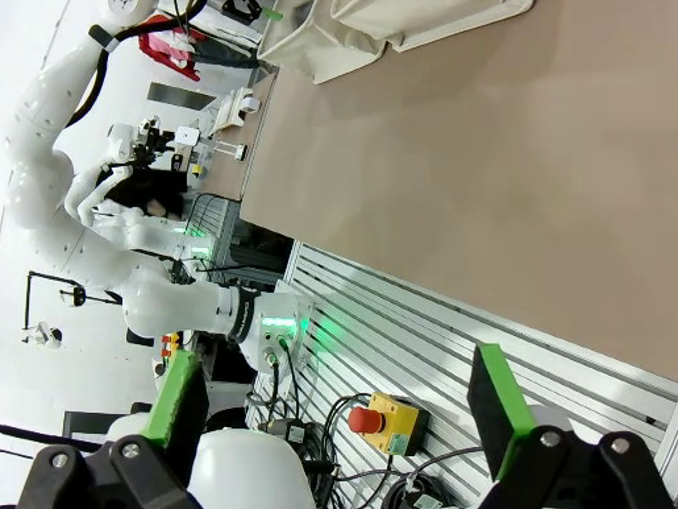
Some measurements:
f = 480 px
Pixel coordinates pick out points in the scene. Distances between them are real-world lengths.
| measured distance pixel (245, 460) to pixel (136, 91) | 4229 mm |
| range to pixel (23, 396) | 3136 mm |
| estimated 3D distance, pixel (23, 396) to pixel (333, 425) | 3476 mm |
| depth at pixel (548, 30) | 411 mm |
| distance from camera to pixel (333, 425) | 869 mm |
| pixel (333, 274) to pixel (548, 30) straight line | 681 mm |
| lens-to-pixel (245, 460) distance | 296 mm |
